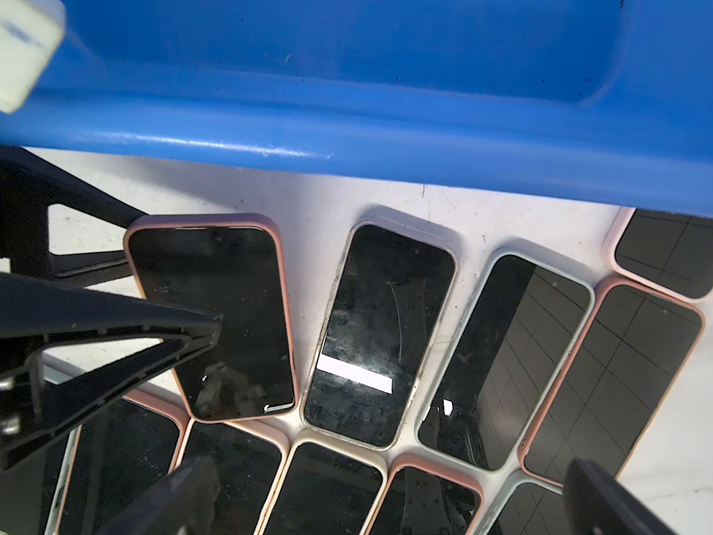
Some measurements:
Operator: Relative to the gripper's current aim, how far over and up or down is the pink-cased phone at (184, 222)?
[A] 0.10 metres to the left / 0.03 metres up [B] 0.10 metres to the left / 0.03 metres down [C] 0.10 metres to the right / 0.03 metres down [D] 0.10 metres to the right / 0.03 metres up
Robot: [A]
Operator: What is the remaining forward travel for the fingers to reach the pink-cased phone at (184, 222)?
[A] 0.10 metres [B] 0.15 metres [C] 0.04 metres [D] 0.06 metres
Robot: [A]
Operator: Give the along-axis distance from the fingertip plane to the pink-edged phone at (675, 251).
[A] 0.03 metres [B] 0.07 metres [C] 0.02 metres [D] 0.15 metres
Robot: [D]
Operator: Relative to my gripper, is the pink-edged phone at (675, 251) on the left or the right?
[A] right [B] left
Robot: [A]
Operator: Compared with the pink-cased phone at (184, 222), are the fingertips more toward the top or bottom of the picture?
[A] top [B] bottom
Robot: [B]
